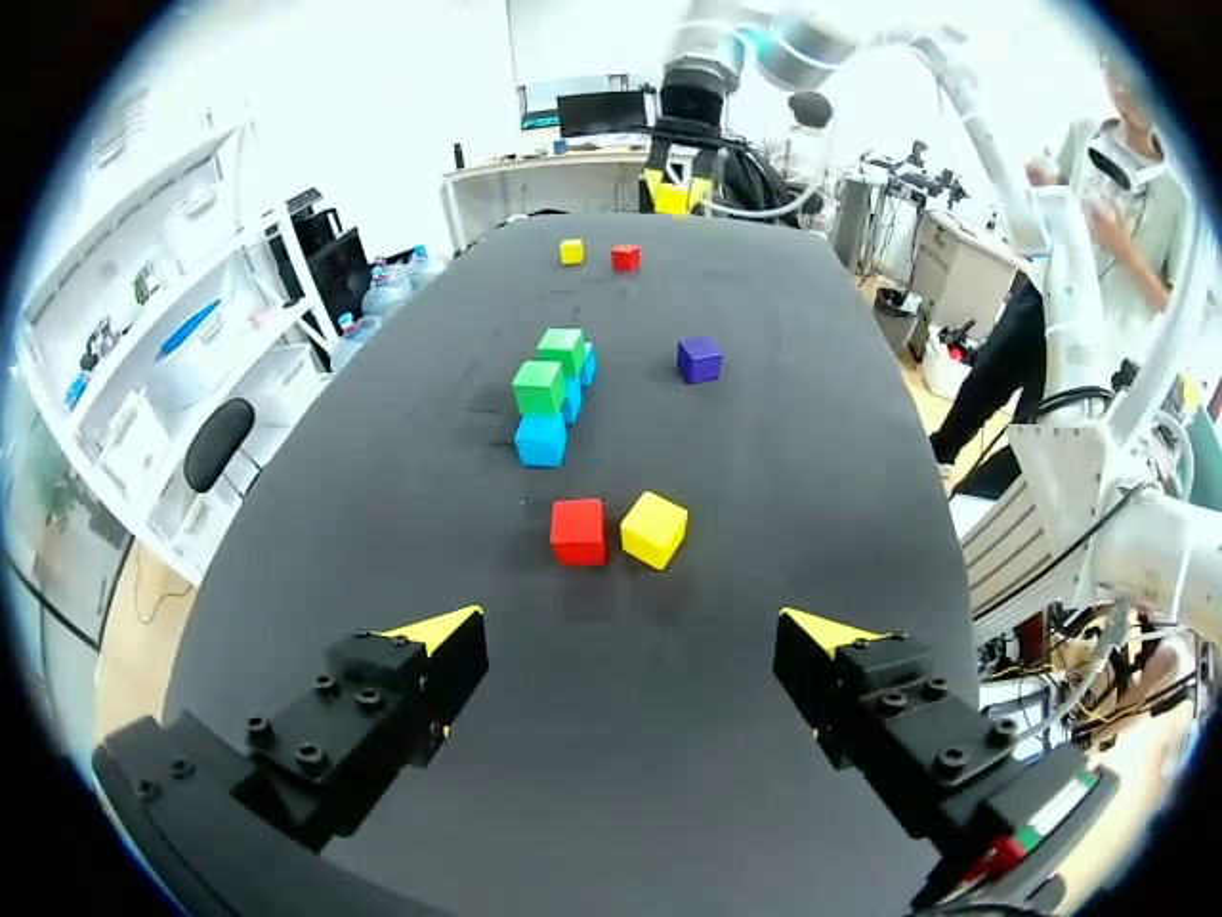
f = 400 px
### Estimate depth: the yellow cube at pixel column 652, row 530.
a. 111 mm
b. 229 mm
b

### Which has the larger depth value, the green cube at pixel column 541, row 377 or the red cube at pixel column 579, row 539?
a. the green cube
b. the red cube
a

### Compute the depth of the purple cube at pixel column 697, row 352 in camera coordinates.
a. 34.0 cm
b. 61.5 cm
a

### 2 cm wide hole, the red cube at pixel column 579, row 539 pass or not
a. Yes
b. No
b

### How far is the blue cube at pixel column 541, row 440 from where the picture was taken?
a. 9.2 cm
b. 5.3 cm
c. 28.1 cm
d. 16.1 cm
c

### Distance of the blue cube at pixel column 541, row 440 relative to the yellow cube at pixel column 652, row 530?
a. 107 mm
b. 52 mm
a

